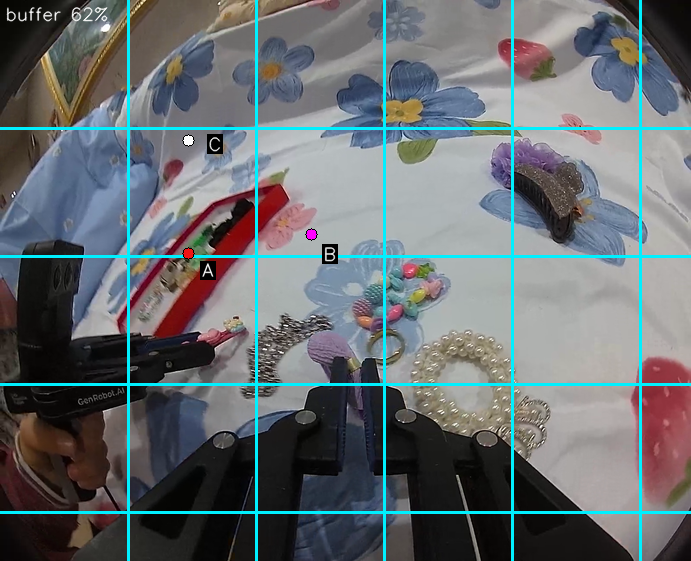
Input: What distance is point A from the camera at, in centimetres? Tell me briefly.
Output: Its depth is about 35.8 centimeters.
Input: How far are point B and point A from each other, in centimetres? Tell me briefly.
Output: Just about 23.3 centimeters.
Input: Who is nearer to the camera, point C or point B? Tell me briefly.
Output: The nearer one is point B.
